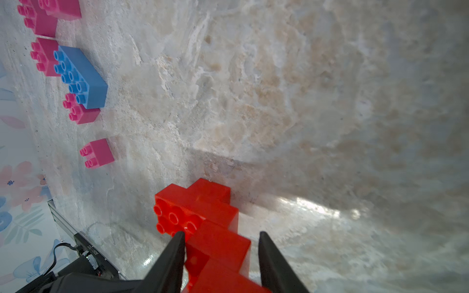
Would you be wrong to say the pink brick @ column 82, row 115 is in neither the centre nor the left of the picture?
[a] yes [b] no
[a] yes
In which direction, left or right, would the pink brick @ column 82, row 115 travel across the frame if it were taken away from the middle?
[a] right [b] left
[b] left
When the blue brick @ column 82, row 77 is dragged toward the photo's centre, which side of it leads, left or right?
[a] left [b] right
[b] right
